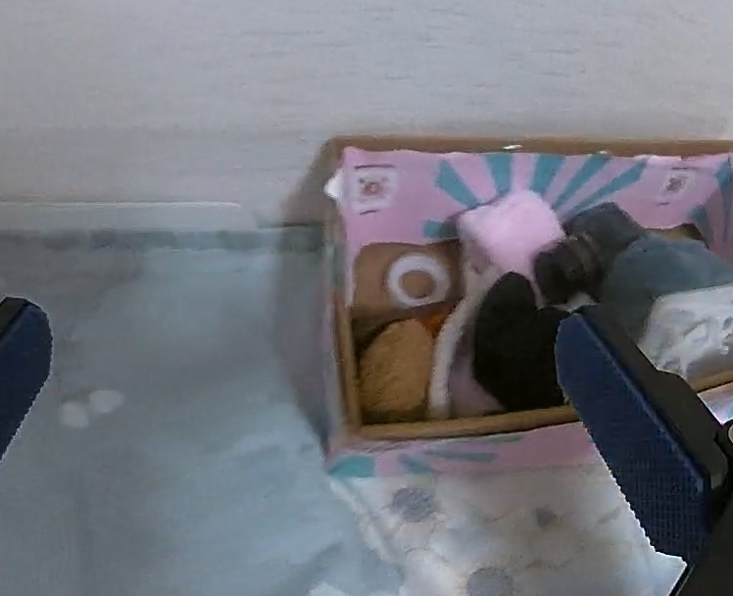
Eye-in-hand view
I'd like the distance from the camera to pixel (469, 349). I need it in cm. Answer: 31.0 cm.
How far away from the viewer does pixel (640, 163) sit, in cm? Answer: 34.4 cm.
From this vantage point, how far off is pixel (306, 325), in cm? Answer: 36.2 cm.
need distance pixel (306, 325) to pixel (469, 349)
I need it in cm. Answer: 10.4 cm.
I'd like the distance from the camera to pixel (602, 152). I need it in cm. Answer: 32.9 cm.
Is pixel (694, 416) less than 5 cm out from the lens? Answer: No.
